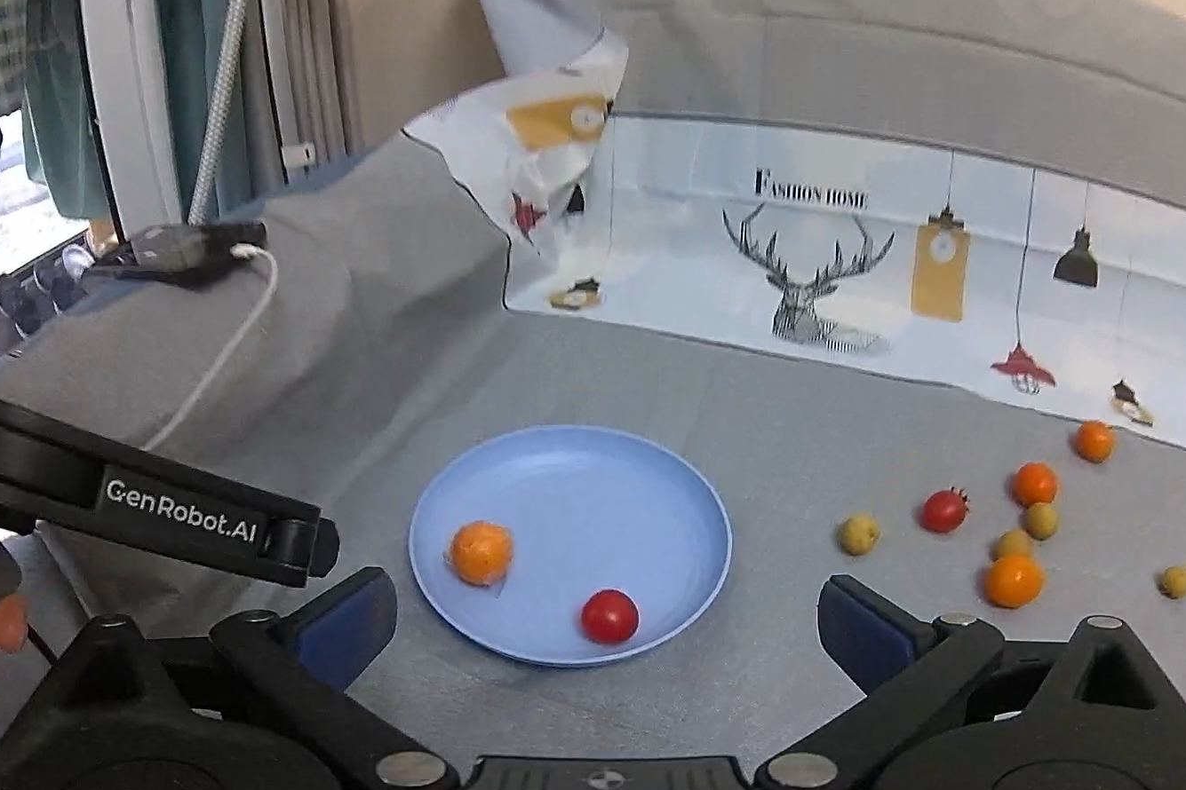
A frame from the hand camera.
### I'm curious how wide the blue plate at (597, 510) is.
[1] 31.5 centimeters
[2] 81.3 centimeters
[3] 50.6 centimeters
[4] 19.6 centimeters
4

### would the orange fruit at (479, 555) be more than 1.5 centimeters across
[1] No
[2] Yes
2

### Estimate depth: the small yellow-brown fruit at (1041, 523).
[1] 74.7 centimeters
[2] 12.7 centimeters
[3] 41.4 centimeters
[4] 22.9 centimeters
3

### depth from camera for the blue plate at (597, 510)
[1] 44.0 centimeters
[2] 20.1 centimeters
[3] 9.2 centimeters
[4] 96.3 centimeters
1

